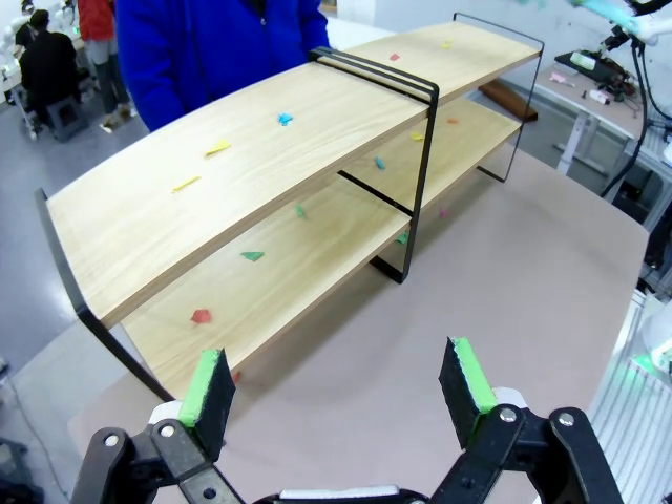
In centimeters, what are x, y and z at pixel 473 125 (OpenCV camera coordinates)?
(27.8, -26.7, 70.6)

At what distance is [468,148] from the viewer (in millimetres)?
655

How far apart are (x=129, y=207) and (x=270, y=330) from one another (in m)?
0.213

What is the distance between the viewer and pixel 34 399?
1.321 meters

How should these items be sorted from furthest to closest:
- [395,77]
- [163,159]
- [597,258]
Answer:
[597,258]
[395,77]
[163,159]

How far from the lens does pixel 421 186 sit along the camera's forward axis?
49.9cm

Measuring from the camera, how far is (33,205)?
87.23 inches

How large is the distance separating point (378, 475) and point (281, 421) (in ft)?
0.516

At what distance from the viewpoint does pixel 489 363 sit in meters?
0.559

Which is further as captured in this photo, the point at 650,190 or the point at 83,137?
the point at 83,137

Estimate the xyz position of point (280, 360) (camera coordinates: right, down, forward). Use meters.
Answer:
(-0.085, 0.160, 0.574)

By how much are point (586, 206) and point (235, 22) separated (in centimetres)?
89.2

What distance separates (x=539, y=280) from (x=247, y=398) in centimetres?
56.4

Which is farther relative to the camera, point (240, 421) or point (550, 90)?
point (550, 90)

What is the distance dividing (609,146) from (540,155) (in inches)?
31.99

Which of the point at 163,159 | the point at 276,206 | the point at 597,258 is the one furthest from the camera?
the point at 597,258

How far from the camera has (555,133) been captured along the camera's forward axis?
263.2cm

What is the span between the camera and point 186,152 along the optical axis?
0.354 meters

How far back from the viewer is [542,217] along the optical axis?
2.522 feet

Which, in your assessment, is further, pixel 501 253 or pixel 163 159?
pixel 501 253

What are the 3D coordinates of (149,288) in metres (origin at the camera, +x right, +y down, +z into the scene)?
(-0.136, 0.022, 0.255)

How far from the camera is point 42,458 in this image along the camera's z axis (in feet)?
3.765

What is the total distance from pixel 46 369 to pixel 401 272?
5.887ft
